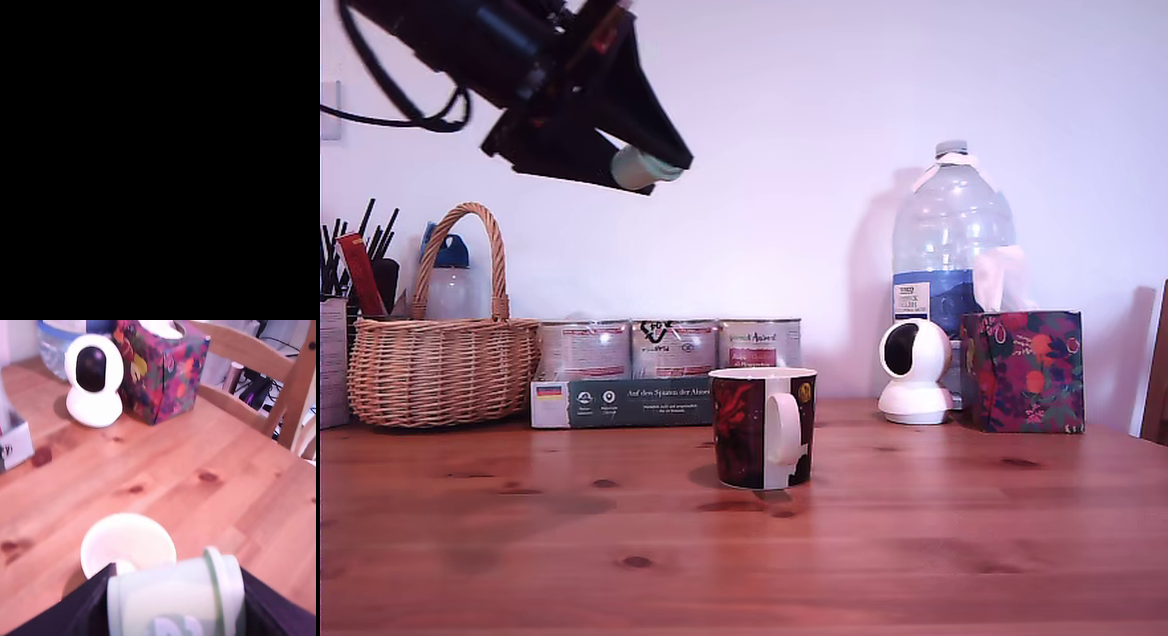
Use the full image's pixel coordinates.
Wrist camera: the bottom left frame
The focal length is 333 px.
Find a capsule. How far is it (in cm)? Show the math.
Location: (176, 612)
Opposite edges: (107, 602), (243, 602)
Span in pixels = 243 - 107 = 136 px
Real span: about 4.2 cm
Depth = focal length * real span / span in pixels = 333 * 4.2 / 136 = 10.3 cm
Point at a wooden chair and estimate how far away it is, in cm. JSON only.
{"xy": [301, 387], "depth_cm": 65.9}
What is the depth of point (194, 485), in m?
0.46
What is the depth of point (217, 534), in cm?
41.1
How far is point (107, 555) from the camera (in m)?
0.34
